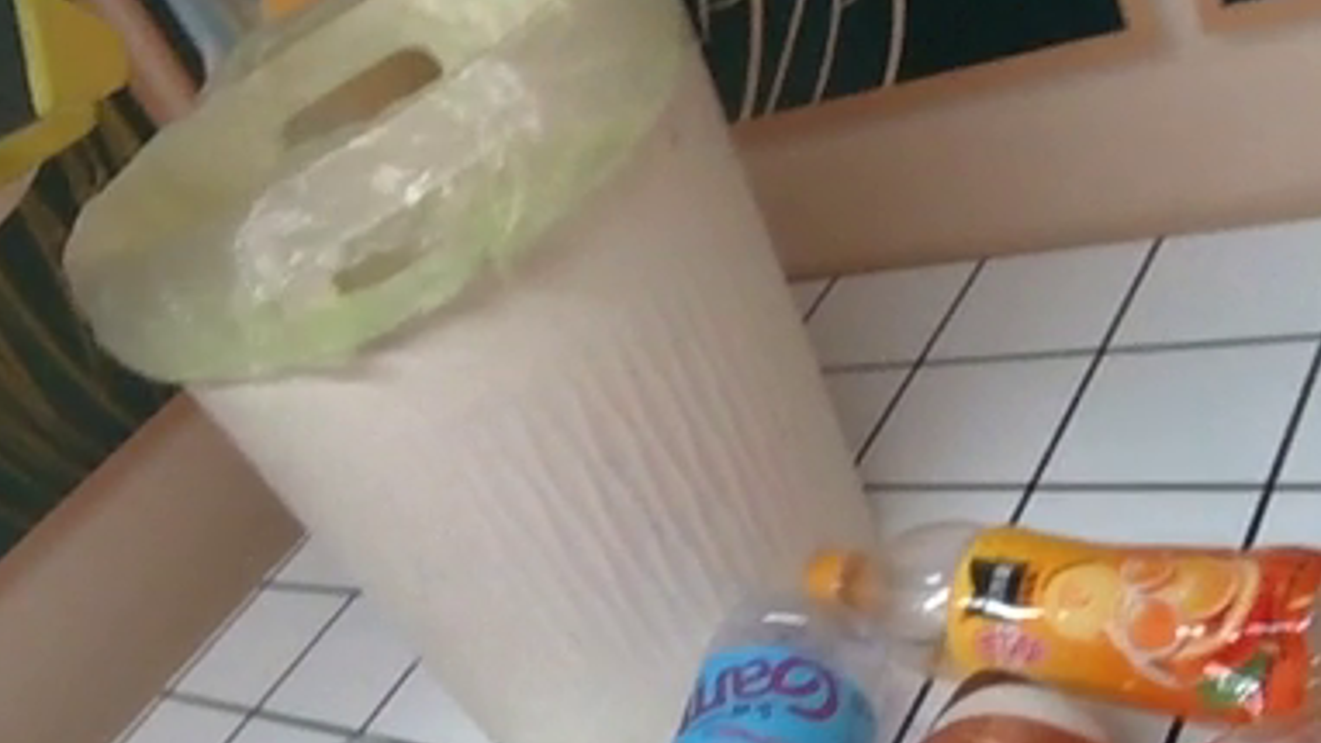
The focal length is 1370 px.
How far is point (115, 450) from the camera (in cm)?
93.5
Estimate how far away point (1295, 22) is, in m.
0.618
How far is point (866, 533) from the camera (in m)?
0.622
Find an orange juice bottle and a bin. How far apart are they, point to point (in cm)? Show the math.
Orange juice bottle: at (1184, 630), depth ≈ 43.7 cm
Bin: at (444, 247), depth ≈ 43.7 cm
Difference across the image ≈ 26.8 cm
Depth difference = 43.7 - 43.7 = 0.0 cm
Distance = √(difference across the image² + depth difference²) = √(26.8² + 0.0²) = 26.8 cm
